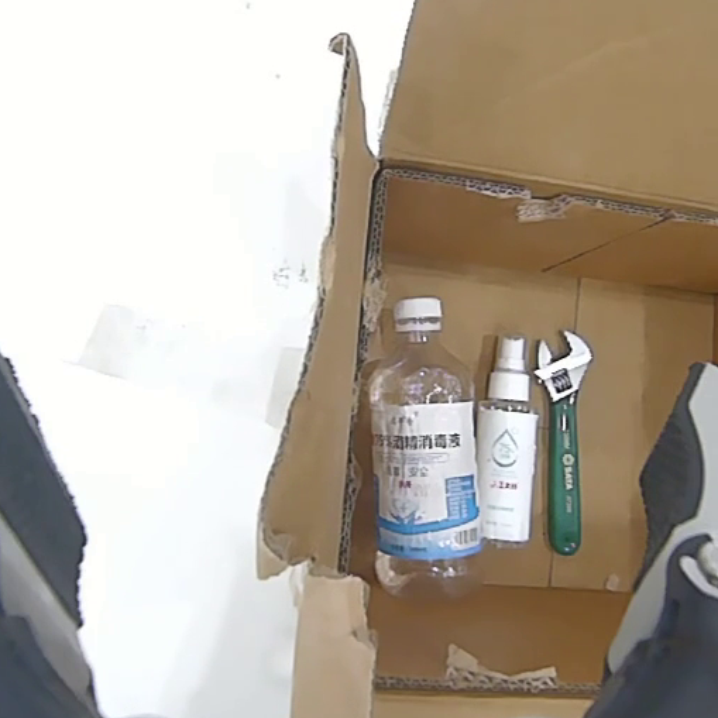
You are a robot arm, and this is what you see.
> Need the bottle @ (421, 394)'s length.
It's 17.9 centimetres long.
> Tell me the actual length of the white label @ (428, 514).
Around 8.9 centimetres long.
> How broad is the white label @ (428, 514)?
Around 5.7 centimetres, I'd say.
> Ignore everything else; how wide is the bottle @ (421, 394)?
Maybe 6.0 centimetres.
